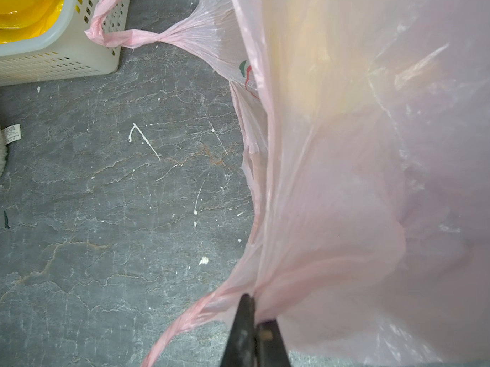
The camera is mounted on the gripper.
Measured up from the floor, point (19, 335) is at 0.000 metres.
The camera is 0.256 metres above the floor.
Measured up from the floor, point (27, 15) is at 0.045 metres.
